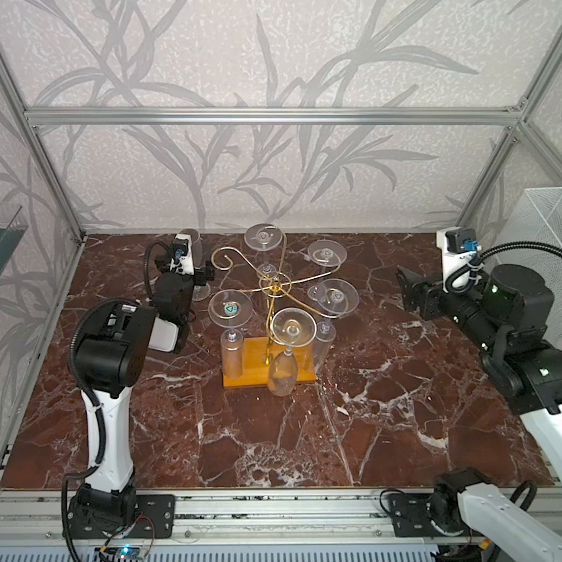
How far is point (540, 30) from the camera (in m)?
0.842
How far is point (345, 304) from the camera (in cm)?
66.3
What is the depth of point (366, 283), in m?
1.118
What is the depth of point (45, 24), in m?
0.826
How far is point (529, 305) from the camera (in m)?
0.460
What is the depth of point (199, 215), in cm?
124.5
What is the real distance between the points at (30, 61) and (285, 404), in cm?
94.7
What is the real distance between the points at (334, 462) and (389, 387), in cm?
22.3
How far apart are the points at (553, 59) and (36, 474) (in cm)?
138.6
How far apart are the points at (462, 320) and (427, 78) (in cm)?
63.5
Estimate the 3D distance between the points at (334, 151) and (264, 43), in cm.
33.5
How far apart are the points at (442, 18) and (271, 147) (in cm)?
46.0
